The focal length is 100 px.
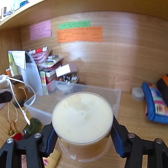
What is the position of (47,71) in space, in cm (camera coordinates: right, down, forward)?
(-15.6, -5.3, 40.0)

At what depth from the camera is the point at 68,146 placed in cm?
7.3

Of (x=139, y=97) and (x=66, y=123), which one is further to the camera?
(x=139, y=97)

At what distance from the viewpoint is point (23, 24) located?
14.26 inches

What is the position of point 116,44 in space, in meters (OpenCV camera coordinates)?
(0.130, -0.161, 0.354)

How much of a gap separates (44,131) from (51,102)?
31.4 cm

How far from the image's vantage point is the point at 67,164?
0.546 feet

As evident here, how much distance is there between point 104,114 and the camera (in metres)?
0.079

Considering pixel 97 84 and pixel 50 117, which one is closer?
pixel 50 117

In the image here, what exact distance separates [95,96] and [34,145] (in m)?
0.070

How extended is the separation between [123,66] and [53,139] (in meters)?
0.385

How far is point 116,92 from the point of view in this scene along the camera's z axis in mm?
299

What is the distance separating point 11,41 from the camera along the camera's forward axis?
408 millimetres

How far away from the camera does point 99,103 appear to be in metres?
0.088

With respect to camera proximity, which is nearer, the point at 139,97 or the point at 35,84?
the point at 139,97

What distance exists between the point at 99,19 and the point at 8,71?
507 mm

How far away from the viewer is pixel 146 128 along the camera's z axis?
0.778 ft
